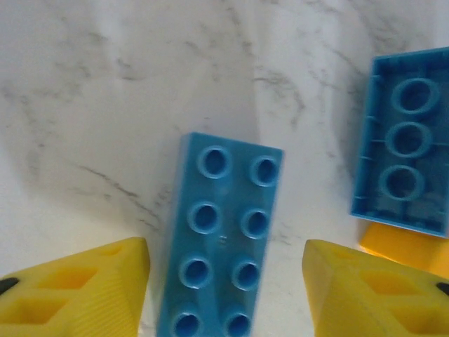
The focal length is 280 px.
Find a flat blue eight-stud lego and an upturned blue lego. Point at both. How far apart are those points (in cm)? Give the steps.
Flat blue eight-stud lego: at (224, 232), depth ≈ 8.1 cm
Upturned blue lego: at (406, 175), depth ≈ 10.0 cm
Offset in the image plane ≈ 6.9 cm
Depth offset = 10.0 - 8.1 = 1.9 cm
Straight-line distance = √(offset in the image plane² + depth offset²) = √(6.9² + 1.9²) = 7.2 cm
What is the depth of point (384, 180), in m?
0.103
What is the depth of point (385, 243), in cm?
11.3
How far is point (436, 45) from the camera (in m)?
0.129
